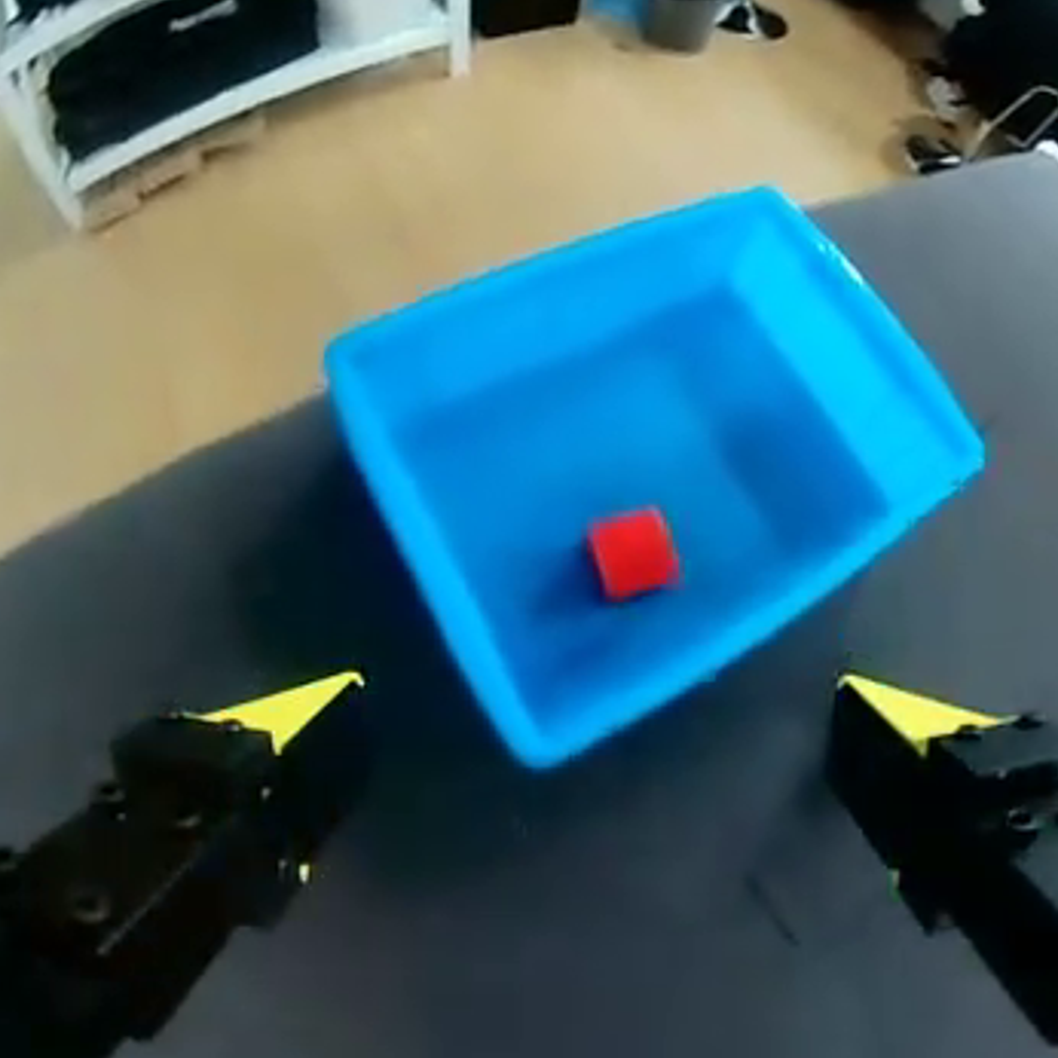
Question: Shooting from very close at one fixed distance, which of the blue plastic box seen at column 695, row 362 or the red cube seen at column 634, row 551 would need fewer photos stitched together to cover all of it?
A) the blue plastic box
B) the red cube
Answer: B) the red cube

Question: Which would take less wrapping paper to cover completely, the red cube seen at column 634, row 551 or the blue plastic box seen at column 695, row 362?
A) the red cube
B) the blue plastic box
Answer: A) the red cube

